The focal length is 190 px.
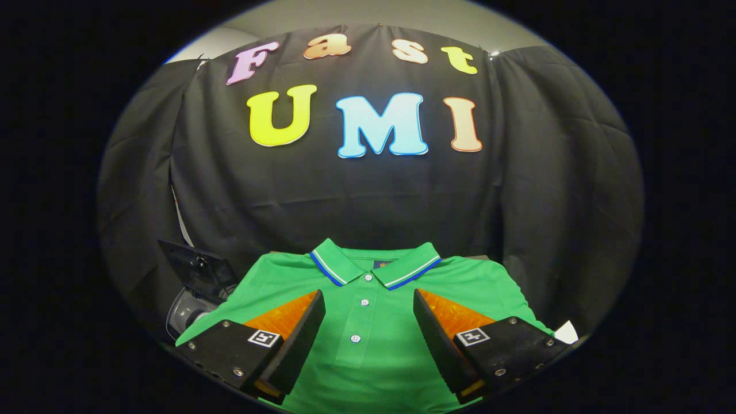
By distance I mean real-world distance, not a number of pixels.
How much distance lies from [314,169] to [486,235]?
890 millimetres

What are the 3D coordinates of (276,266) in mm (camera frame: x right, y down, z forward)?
(-124, 84, 205)

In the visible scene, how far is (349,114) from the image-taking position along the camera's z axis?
643mm

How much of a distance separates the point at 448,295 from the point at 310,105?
835 mm

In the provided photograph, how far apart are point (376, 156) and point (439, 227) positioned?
17.91 inches

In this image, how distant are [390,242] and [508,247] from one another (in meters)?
0.57

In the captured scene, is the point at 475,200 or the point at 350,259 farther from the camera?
the point at 475,200

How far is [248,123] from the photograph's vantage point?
59.0 cm

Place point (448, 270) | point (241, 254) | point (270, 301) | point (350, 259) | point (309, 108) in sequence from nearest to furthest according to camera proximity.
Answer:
point (270, 301)
point (448, 270)
point (350, 259)
point (309, 108)
point (241, 254)

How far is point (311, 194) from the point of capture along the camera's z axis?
742mm

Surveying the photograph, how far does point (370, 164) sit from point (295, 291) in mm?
633

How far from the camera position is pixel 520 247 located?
1.959ft

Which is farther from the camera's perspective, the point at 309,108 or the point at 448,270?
the point at 309,108

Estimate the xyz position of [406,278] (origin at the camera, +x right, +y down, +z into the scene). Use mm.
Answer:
(35, 83, 181)

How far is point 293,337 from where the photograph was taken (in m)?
0.07

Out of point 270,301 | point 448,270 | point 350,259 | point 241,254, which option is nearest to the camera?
point 270,301

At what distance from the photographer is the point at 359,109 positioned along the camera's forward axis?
634mm

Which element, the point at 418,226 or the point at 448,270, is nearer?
the point at 448,270

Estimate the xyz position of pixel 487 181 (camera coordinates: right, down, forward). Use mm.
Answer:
(520, -146, 721)

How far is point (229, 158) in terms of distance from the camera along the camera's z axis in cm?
61.0

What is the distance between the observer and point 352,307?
0.15 m

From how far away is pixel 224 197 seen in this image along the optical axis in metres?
0.65

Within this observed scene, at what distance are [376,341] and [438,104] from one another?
2.732 ft
